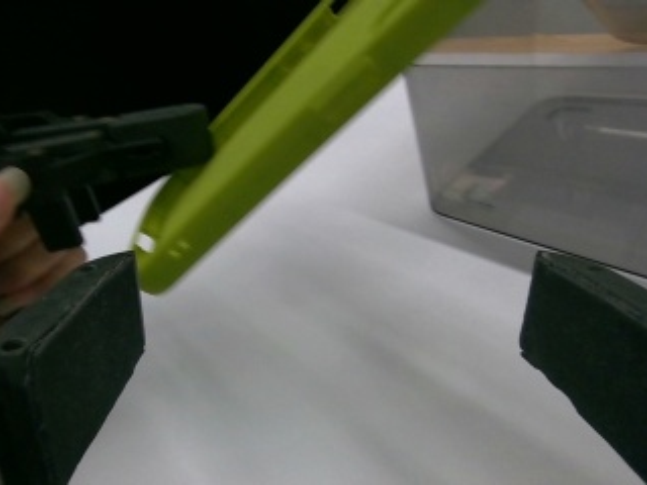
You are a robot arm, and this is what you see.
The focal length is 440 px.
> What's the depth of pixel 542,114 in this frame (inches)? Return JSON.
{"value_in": 7.6}
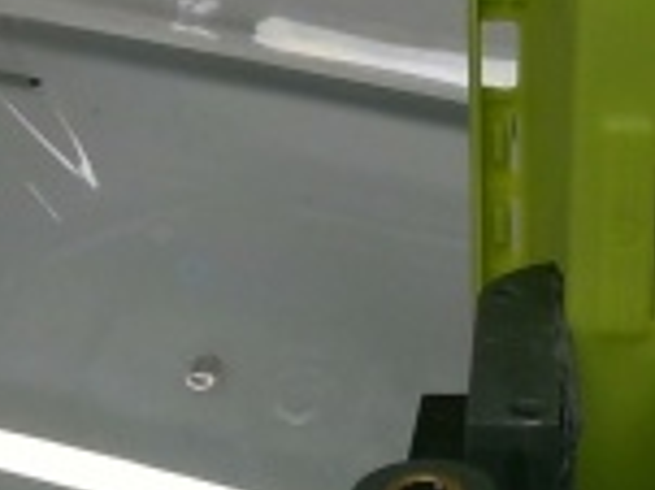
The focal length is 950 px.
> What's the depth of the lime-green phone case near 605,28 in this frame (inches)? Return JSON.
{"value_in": 2.9}
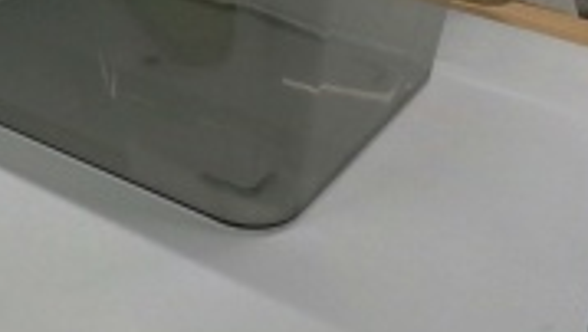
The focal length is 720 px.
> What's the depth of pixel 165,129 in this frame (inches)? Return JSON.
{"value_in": 9.3}
